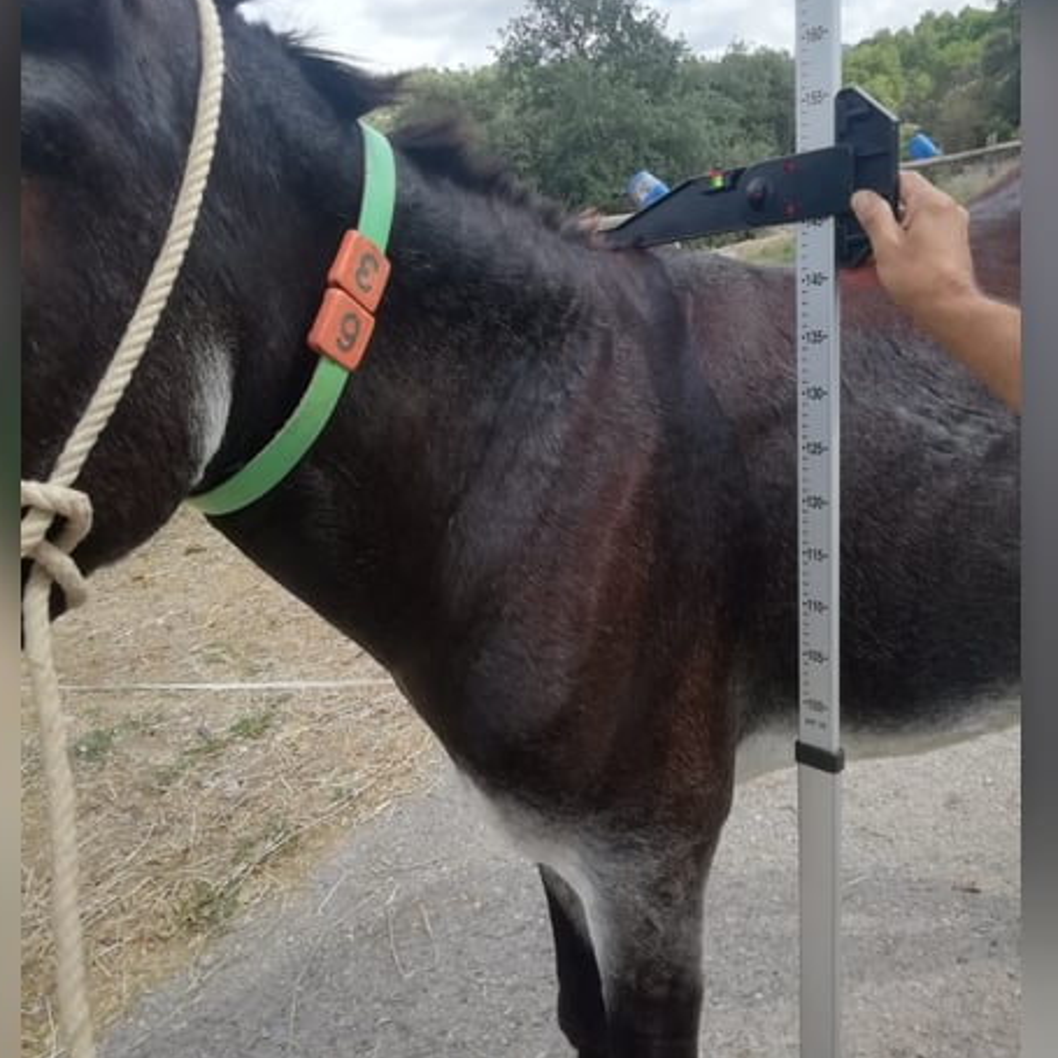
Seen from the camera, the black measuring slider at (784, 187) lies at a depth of 43 in.
